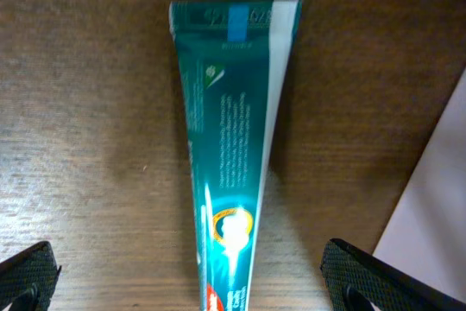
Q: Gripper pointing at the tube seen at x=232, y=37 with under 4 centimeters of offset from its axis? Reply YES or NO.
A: NO
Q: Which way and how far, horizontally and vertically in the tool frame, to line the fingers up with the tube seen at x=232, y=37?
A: 1.2 centimeters to the right, then 6.8 centimeters up
